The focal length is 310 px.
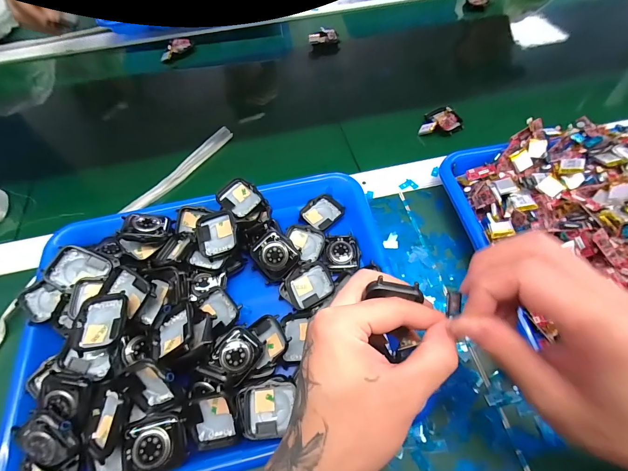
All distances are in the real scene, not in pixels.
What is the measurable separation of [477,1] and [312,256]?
1.963 ft

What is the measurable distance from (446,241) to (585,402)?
20.5 cm

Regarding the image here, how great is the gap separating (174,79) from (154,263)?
1867 mm

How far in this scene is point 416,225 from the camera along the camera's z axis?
350mm

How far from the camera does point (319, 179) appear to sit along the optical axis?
352 millimetres

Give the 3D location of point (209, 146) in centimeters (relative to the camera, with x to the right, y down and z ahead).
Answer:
(-13.9, -11.8, 41.7)

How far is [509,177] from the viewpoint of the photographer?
33.2 centimetres

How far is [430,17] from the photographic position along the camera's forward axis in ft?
3.66

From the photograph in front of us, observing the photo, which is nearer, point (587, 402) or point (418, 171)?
point (587, 402)

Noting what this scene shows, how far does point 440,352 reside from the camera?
0.17 metres

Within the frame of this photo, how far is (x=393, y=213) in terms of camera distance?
0.36m

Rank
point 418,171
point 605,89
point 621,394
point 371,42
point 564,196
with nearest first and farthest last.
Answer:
point 621,394
point 564,196
point 418,171
point 605,89
point 371,42

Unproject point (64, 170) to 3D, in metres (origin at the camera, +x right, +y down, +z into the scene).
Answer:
(-1.396, -0.366, 1.751)

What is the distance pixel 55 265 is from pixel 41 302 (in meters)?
0.05

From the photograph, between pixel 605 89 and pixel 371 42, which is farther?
pixel 371 42

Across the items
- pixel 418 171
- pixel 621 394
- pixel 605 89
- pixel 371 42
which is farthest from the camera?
pixel 371 42

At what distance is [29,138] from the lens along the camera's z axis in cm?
156.3

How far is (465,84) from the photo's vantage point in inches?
45.07

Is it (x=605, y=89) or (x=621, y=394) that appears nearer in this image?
(x=621, y=394)

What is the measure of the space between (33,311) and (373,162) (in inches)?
58.88

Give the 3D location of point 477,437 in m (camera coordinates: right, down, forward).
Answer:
(0.133, 0.164, 0.255)

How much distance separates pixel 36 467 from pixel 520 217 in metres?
0.45

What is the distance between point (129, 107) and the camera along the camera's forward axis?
71.13 inches
